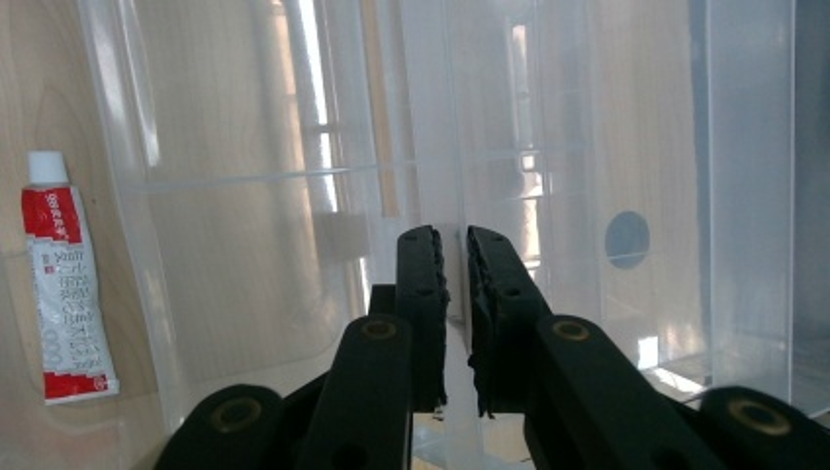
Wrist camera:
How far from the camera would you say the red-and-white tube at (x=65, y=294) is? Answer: about 19.0 cm
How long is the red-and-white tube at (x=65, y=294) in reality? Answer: about 11.5 cm
